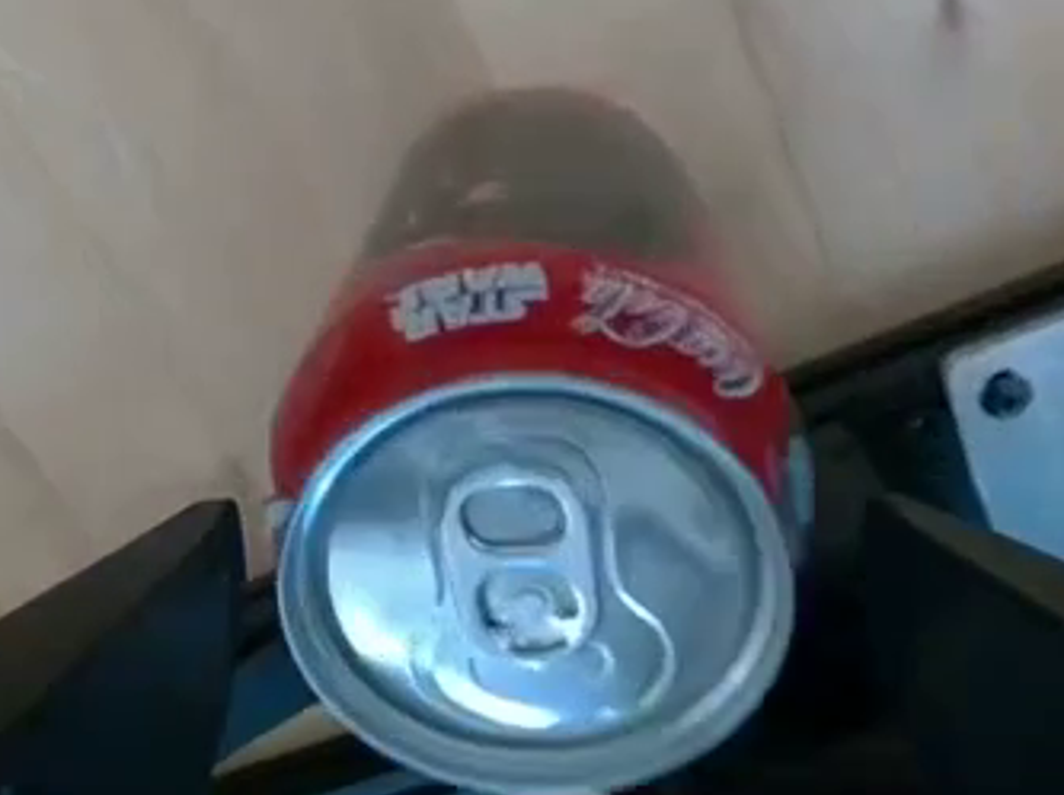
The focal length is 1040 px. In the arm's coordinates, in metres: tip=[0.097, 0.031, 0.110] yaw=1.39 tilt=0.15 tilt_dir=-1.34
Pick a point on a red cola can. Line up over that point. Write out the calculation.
Red cola can: pixel (535, 566)
Where the gripper would land: (555, 566)
Error right in the image ~ -0.002 m
Error up in the image ~ 0.001 m
Image right, in the arm's axes = (cos(yaw), sin(yaw)) = (cos(1.39), sin(1.39)) = (0.180, 0.984)
Image up, in the arm's axes = (-sin(yaw), cos(yaw)) = (-0.984, 0.180)
Move = error right * image right + error up * image up = -0.002 * (0.180, 0.984) + 0.001 * (-0.984, 0.180) = (-0.001, -0.002) m
Goal = tip + move = (0.097, 0.031) + (-0.001, -0.002) = (0.096, 0.029) m
Length of the move = sqrt((-0.001)**2 + (-0.002)**2) = 0.002 m
Lined up to begin with (within 0.02 m)? 0.002 < 0.02, so yes
